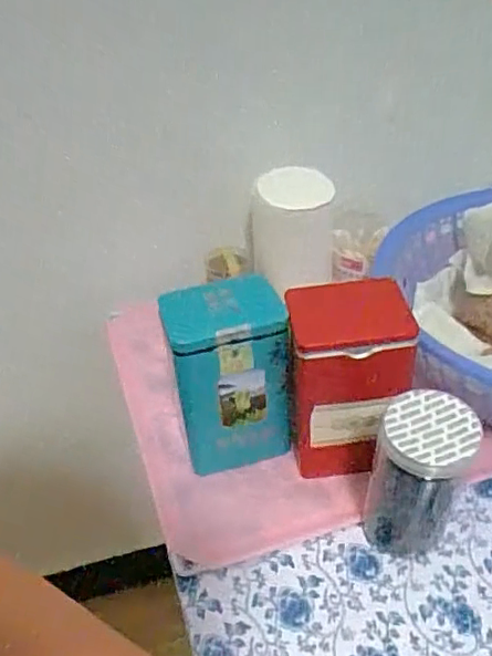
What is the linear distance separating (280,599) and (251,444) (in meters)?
0.122

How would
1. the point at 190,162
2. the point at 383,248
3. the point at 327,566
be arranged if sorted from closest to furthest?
the point at 327,566 → the point at 190,162 → the point at 383,248

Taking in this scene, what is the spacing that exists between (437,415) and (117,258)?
1.271ft

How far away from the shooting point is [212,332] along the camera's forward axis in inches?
16.62

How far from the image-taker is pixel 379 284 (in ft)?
1.501

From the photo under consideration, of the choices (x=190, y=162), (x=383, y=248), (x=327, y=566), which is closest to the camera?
(x=327, y=566)

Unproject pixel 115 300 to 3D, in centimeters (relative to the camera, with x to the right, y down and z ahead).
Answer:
(-14.3, -3.0, 67.7)

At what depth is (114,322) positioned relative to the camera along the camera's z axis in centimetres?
69.0

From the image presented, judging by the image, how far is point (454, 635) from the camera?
15.33 inches

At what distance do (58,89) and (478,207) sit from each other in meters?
0.391

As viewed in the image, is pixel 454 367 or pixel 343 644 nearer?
pixel 343 644

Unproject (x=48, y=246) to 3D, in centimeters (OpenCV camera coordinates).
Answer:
(-21.0, -8.6, 65.5)

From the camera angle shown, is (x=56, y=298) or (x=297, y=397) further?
(x=56, y=298)

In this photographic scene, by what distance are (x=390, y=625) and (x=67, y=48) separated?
0.467 meters

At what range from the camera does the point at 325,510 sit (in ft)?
1.531

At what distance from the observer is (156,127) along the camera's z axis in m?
0.500

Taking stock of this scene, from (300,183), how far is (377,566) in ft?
1.173

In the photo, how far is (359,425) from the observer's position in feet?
1.499

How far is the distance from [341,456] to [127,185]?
309 millimetres

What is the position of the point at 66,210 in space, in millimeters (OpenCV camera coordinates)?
(-179, -116, 619)

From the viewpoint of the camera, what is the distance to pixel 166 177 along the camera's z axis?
54.7 cm

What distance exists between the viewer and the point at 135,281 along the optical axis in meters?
0.658

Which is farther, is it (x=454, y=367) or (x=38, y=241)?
(x=38, y=241)
